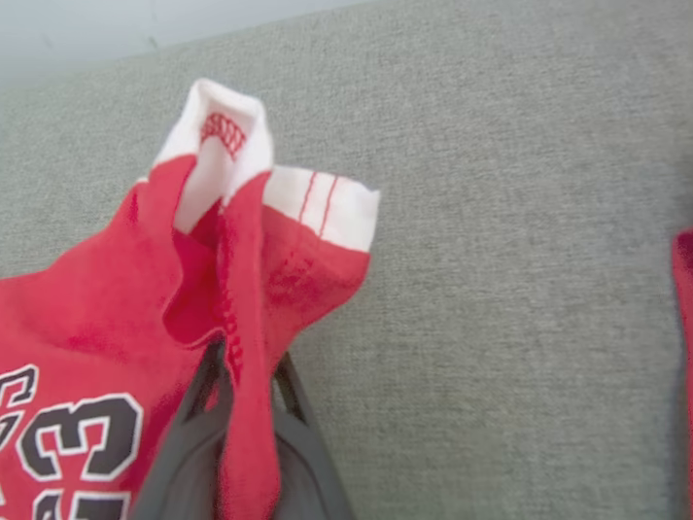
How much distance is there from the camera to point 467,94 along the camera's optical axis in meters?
0.205

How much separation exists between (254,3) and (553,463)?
0.374 metres

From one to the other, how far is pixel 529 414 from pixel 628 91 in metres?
0.129

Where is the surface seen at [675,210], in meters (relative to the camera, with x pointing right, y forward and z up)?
(0.099, 0.167, 0.015)

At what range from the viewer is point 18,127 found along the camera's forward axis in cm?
24.3

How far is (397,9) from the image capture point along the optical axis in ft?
0.813

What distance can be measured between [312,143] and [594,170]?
3.90 inches

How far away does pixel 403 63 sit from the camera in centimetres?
22.2

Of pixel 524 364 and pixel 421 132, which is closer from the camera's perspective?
pixel 524 364

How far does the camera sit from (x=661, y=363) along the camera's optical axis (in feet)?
0.471

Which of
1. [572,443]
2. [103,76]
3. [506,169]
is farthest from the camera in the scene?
[103,76]

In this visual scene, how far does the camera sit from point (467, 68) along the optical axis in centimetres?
21.5

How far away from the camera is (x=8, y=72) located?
0.408 m

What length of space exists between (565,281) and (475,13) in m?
0.143

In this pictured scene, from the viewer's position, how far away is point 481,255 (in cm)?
16.4

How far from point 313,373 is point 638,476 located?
8.5 centimetres

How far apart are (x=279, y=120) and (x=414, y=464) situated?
0.147 metres

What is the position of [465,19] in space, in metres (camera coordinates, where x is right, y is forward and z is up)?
(0.052, 0.235, 0.109)

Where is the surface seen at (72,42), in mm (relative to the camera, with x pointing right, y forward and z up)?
(-238, 391, 193)

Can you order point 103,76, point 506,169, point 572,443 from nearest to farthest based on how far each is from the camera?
point 572,443, point 506,169, point 103,76

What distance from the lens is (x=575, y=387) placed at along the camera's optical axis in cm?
14.2

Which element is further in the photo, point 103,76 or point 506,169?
point 103,76
